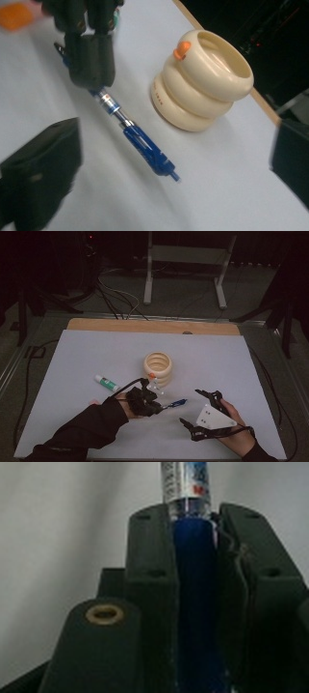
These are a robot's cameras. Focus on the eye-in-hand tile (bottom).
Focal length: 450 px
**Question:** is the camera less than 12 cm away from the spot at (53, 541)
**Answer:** Nope.

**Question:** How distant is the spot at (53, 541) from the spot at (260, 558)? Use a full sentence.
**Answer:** Measured point to point, the spot at (260, 558) and the spot at (53, 541) are 10 cm apart.

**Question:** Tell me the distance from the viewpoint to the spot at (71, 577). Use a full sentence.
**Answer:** The spot at (71, 577) appears at a camera distance of 16 cm.

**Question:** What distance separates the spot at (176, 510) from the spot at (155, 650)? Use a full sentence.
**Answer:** From the spot at (176, 510) to the spot at (155, 650) it is 3 cm.

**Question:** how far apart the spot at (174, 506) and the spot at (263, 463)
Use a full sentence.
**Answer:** The estimated distance from the spot at (263, 463) to the spot at (174, 506) is 10 cm.

